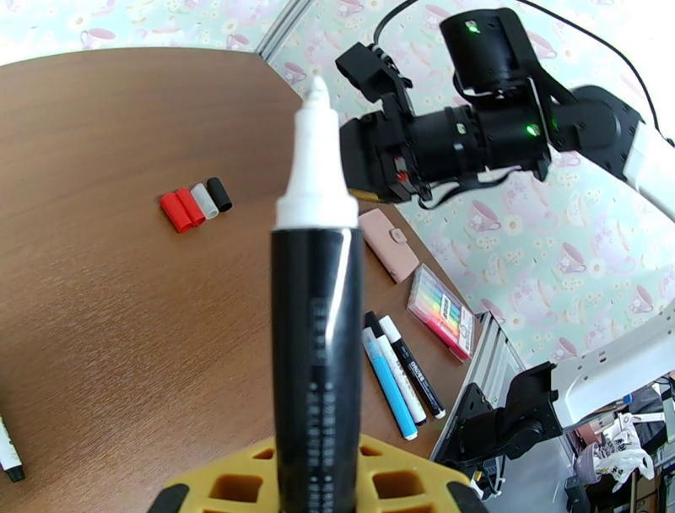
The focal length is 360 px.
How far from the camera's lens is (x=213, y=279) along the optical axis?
1.009 feet

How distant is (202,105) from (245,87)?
0.124m

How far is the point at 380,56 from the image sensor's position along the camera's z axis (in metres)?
0.267

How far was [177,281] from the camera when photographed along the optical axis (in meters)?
0.284

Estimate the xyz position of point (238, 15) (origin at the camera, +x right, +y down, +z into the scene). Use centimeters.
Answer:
(-16.3, -49.1, 54.5)

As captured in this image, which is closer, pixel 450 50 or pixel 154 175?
pixel 450 50

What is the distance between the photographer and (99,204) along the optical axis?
26.9 cm

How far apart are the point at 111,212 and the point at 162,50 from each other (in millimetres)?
358

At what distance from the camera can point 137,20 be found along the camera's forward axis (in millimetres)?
400

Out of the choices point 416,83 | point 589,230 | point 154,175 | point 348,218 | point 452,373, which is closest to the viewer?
point 348,218

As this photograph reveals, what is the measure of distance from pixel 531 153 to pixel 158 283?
1.012ft

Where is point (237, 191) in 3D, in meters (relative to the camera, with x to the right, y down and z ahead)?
(-0.094, -0.084, 0.384)

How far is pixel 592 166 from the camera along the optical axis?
0.440 metres

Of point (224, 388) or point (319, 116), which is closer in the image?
point (319, 116)

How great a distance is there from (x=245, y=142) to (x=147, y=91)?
0.156m

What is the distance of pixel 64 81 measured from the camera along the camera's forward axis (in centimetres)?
29.9

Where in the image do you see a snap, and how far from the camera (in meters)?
(398,235), 0.512 meters

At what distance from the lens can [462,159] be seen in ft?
0.772

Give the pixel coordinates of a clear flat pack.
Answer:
(440, 310)
